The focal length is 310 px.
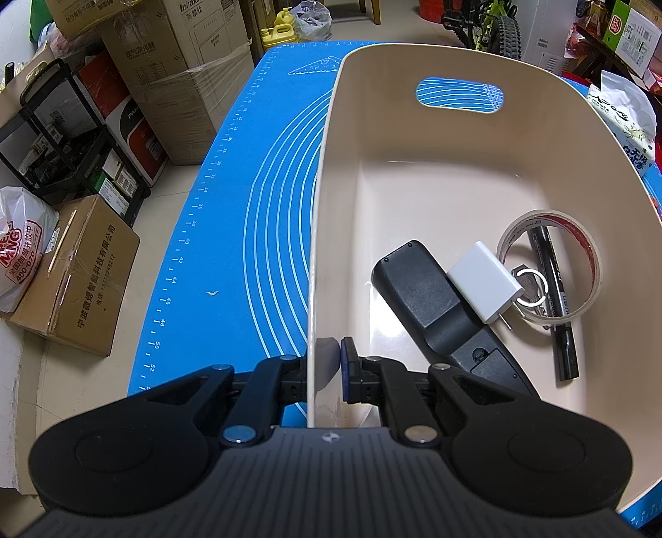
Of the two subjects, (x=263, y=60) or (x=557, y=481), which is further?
(x=263, y=60)

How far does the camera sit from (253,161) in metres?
0.299

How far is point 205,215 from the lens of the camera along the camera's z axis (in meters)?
0.273

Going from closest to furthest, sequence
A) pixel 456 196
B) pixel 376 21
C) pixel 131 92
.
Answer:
pixel 456 196 < pixel 131 92 < pixel 376 21

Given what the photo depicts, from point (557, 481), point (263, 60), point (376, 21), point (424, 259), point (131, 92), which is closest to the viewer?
point (557, 481)

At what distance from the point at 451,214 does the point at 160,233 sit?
0.871 metres

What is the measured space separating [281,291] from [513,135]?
0.829 feet

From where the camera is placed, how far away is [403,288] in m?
0.208

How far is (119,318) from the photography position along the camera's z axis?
0.727m

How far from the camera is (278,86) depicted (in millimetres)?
363

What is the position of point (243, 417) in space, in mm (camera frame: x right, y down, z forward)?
(-21, 35, 65)

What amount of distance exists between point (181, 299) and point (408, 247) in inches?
7.39

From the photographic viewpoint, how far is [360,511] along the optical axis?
0.130 feet

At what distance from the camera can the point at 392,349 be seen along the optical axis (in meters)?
0.204

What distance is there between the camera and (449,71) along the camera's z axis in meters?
0.198

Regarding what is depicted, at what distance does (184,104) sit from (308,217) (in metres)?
0.748

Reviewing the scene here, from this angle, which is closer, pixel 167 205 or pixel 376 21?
pixel 167 205

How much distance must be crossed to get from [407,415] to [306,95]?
15.05 inches

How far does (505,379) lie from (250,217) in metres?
0.240

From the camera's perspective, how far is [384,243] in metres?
0.242

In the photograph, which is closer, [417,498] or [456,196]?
[417,498]

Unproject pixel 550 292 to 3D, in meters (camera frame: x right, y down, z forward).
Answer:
(0.174, 0.018, 0.202)

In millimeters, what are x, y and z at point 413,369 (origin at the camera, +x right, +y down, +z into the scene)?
(55, 67, 196)
